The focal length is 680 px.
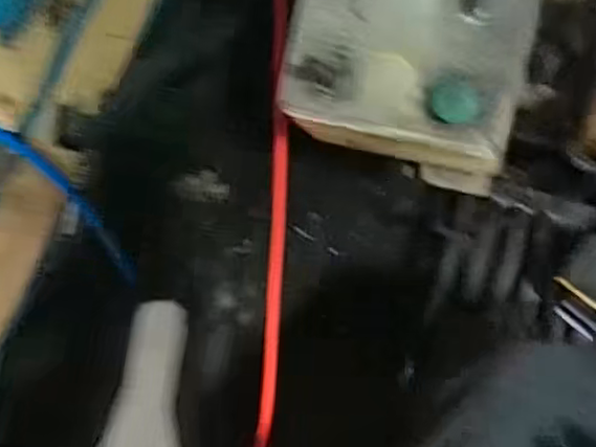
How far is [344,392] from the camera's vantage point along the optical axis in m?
1.42

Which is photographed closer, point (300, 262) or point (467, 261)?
point (467, 261)

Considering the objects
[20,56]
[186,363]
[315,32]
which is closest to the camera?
[315,32]

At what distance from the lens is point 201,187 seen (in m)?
1.52

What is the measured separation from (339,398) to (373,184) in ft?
1.46

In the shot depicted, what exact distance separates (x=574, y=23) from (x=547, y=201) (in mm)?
332

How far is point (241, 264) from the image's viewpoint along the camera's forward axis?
57.69 inches

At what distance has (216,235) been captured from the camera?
4.950 feet

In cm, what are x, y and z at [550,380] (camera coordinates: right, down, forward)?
(20.8, 12.9, 55.1)

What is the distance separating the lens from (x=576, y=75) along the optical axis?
1.06 m

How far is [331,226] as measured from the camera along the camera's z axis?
1423mm

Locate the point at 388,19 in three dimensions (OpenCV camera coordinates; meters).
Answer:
(0.090, -0.204, 0.666)

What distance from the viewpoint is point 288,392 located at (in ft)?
4.72

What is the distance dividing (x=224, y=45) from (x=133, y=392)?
3.645 feet

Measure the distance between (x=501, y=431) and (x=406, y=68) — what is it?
336 millimetres

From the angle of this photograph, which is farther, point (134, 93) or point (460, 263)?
point (134, 93)

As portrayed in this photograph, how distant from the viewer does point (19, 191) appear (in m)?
0.78

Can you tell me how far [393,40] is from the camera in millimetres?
665

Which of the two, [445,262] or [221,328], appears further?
[221,328]

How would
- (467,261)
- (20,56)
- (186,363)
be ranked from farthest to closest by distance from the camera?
(186,363)
(467,261)
(20,56)

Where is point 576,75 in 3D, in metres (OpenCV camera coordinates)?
(0.455, -0.241, 1.063)

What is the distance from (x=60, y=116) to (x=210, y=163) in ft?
2.28

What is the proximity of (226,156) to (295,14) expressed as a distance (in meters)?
0.85
